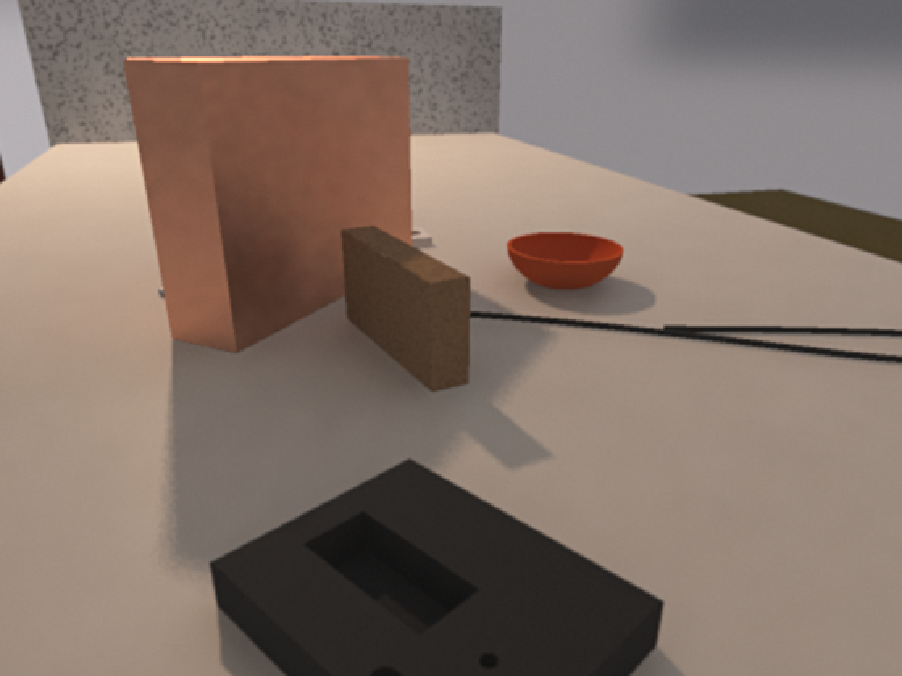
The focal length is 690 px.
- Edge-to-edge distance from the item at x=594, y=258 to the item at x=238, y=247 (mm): 95
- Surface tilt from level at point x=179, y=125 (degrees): 90
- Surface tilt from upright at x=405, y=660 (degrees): 90
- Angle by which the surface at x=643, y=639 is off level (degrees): 90
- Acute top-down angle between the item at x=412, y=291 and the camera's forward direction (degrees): 29
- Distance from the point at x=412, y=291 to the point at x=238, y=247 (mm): 118
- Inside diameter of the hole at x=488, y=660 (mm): 6
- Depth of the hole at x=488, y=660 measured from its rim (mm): 5
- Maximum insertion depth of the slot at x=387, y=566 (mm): 19
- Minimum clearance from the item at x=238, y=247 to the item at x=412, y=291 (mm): 29
